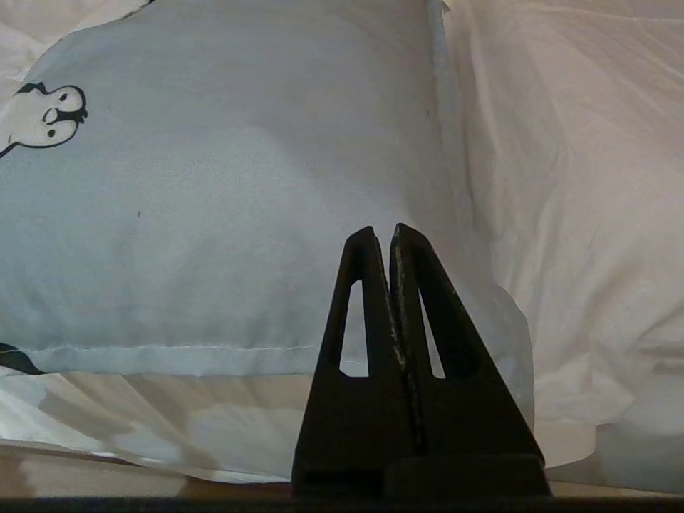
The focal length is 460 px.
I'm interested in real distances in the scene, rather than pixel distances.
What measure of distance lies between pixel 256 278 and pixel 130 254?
0.060 meters

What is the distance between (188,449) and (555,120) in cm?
37.6

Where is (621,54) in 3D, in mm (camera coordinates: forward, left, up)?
(368, -228, 165)

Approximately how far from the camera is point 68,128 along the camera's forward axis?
230mm

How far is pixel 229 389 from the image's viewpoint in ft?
1.091

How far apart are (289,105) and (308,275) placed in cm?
8.0

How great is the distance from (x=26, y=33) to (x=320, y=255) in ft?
2.528

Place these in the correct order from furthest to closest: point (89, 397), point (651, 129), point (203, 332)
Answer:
point (89, 397)
point (651, 129)
point (203, 332)

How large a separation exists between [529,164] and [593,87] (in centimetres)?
8.0

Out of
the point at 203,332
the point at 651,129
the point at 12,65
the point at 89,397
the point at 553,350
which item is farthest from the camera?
the point at 12,65

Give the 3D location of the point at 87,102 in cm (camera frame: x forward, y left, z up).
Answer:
(23.6, 12.8, 7.8)

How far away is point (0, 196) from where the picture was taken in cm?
22.8

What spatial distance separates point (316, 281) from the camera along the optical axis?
0.188m

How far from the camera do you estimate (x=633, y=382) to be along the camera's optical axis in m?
0.240

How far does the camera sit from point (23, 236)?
0.727 feet

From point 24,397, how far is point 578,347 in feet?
1.458

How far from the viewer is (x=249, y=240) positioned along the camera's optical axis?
0.192 m

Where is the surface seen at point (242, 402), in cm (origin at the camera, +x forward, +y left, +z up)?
(33.7, 7.2, -10.7)

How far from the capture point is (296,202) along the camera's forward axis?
0.187 meters

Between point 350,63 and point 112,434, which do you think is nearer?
point 350,63

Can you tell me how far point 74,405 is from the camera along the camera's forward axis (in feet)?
1.284

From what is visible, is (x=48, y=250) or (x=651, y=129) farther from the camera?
(x=651, y=129)

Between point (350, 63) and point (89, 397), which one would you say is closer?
point (350, 63)
